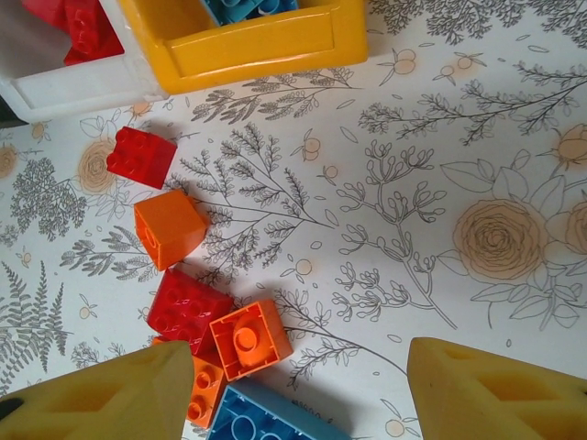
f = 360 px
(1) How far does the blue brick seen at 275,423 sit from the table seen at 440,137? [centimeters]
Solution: approximately 16.6cm
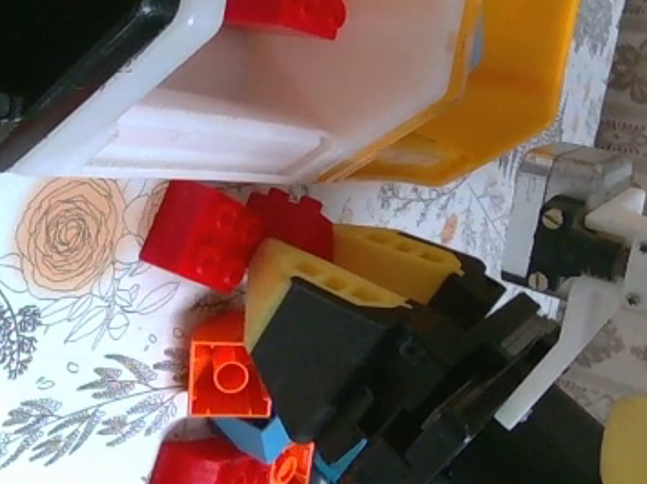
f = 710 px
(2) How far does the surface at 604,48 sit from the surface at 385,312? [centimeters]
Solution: approximately 53.6cm
